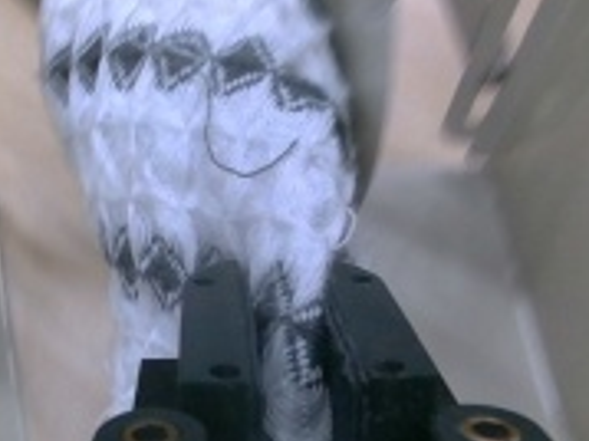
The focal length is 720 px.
Compute the norm of the vector from the point at (482,215) to the point at (521,327).
1. 7 cm 2. 5 cm

2

In terms of distance from the camera, does the point at (547,297) exceed the point at (366,340)?
1. No 2. Yes

2

Distance of the point at (521,327) from the lens?
1. 17 cm 2. 50 cm 3. 25 cm 4. 35 cm

3

Let me know the depth of the point at (1,278).
1. 23 cm 2. 42 cm 3. 76 cm 4. 137 cm

1

At what distance from the camera does the point at (60,245) appear?
1. 24 cm 2. 41 cm

1

